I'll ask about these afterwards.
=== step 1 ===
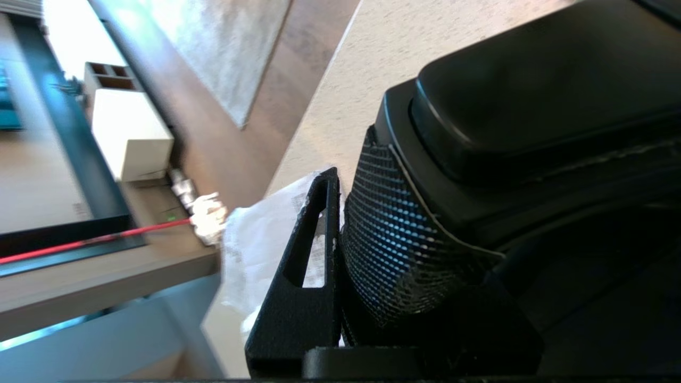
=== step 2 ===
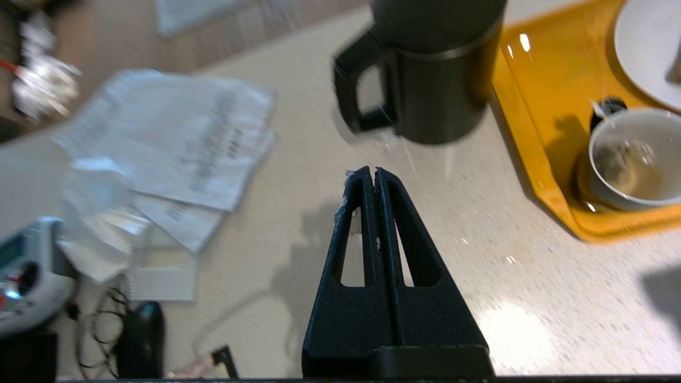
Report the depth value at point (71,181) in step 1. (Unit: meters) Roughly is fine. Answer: 2.3 metres
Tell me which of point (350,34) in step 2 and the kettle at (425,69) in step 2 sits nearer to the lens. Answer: The kettle at (425,69) in step 2
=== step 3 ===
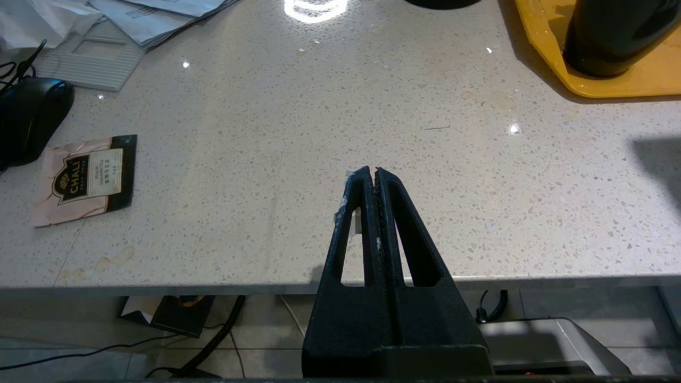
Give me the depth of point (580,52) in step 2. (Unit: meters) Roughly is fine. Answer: 0.4 metres
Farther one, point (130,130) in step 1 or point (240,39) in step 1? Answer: Point (130,130) in step 1
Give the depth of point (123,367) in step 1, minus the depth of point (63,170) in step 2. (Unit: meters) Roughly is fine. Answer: 2.2 metres
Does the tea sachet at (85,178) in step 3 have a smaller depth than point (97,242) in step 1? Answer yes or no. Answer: Yes
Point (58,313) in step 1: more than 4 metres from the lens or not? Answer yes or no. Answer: No
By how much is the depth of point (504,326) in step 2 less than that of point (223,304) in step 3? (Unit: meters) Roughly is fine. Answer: 0.8 metres
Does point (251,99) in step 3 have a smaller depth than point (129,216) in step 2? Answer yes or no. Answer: Yes
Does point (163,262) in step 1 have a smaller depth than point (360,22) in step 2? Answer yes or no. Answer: No
